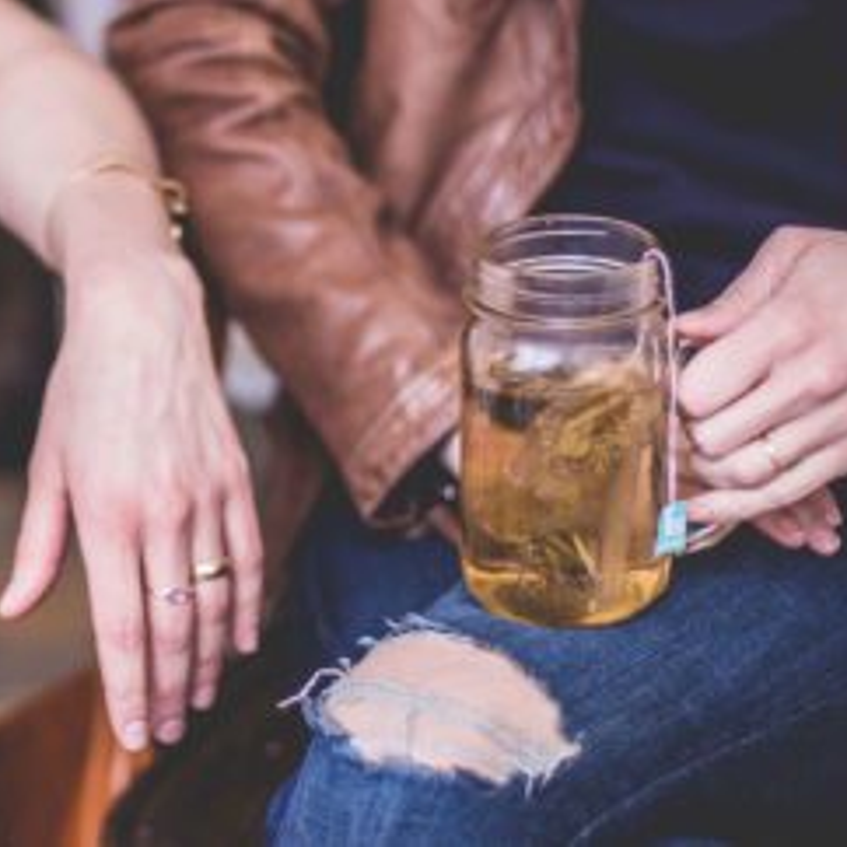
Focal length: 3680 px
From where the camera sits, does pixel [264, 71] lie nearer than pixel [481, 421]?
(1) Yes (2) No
(2)
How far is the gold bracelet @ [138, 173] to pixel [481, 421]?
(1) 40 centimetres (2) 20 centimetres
(2)
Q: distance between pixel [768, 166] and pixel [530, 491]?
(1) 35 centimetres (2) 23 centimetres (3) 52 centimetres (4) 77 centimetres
(2)
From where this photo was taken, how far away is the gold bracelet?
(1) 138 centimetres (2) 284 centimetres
(1)
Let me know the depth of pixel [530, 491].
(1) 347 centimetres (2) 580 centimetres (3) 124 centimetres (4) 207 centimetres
(3)
